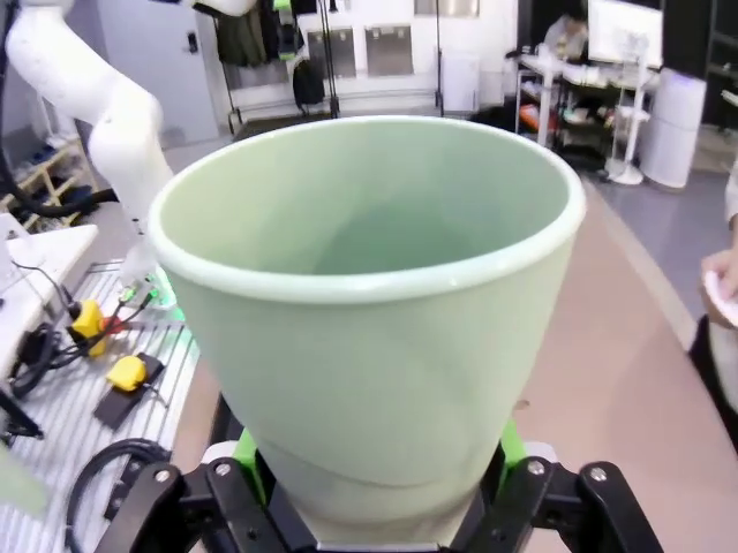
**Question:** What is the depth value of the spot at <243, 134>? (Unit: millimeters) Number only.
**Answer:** 3640

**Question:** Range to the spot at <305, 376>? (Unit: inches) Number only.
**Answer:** 2.5

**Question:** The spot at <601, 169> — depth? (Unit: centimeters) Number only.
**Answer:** 253.5

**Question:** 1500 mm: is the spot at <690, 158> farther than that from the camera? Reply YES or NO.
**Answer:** YES

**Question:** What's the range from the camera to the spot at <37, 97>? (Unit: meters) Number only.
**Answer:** 2.268

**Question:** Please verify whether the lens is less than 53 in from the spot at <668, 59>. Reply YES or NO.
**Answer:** NO

